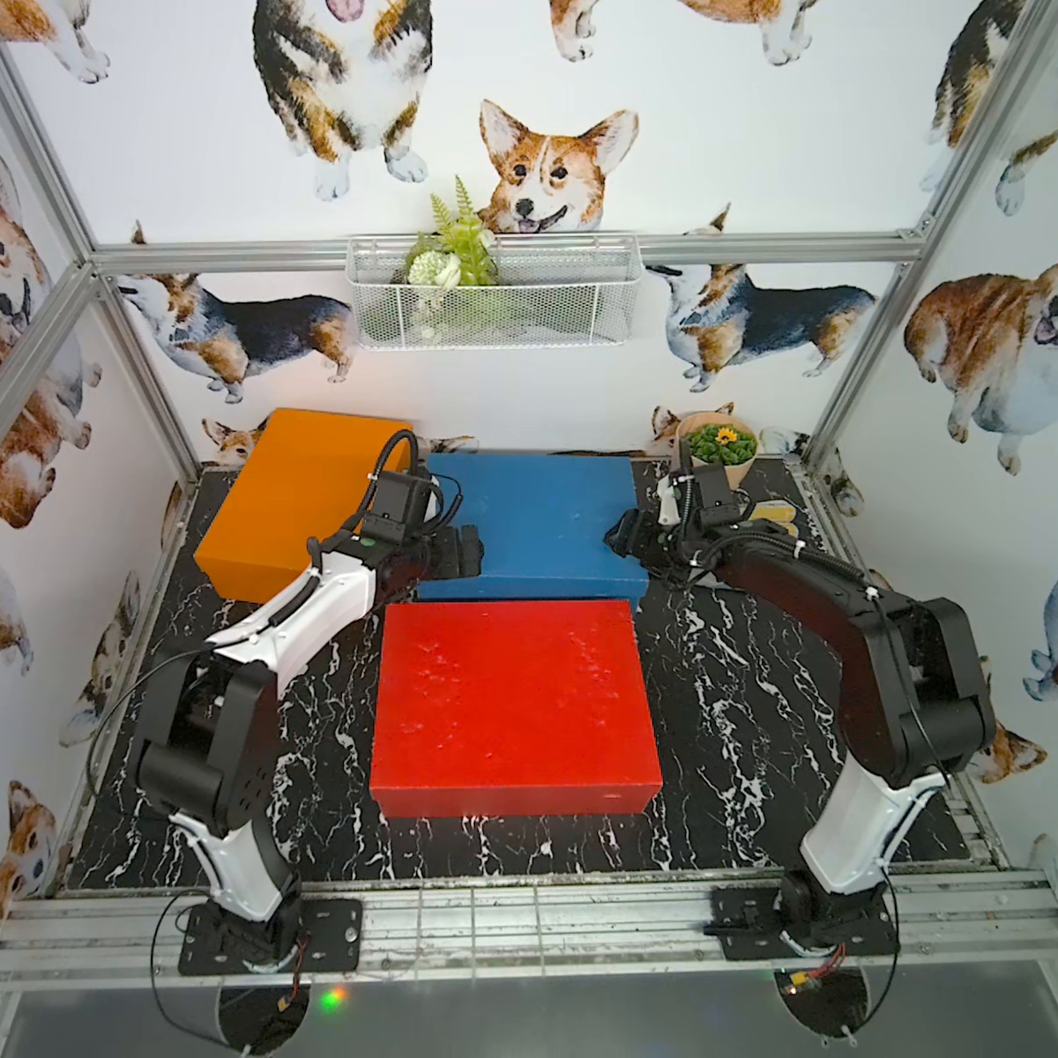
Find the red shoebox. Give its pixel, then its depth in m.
(548, 708), 0.792 m
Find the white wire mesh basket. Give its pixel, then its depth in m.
(409, 291), 0.855 m
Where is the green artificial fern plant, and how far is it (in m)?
(457, 255), 0.840 m
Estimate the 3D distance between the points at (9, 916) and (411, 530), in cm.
65.5
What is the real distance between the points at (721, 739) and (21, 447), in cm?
97.4
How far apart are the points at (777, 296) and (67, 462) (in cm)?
105.9
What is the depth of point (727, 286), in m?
1.03
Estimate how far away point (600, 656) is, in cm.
86.2
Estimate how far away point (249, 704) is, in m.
0.47
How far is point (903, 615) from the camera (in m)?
0.54
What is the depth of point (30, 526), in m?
0.81
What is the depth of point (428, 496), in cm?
75.7
